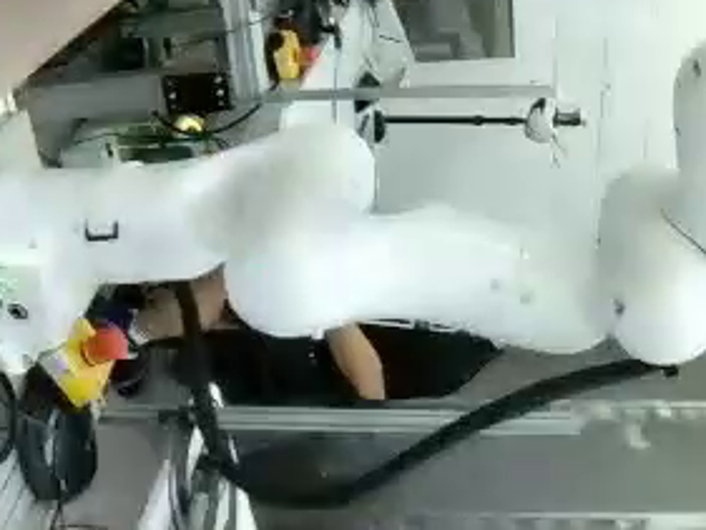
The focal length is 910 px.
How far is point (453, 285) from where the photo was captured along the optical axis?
762 millimetres

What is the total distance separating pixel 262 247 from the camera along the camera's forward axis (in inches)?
29.52

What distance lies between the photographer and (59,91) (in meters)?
1.98

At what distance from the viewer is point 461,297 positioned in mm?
767

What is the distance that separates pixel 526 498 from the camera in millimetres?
3733

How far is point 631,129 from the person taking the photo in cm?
373.0

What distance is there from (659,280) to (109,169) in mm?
511

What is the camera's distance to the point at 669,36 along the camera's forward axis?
11.524ft

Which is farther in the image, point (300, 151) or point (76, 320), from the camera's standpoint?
point (76, 320)

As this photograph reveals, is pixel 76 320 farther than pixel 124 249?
Yes

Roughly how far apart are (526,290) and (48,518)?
0.63 m

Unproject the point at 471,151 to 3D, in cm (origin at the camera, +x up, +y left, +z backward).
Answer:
(49.1, -49.8, -391.4)

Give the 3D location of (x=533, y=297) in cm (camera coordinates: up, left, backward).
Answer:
(-2.7, -15.2, -76.4)

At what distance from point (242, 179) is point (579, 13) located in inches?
118.35

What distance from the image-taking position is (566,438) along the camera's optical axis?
3.94 metres

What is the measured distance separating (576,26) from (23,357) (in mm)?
3080

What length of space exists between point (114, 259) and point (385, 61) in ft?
7.38

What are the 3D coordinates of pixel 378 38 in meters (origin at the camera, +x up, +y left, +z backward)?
(0.732, -0.065, -2.916)

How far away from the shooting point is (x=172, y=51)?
2.09 metres
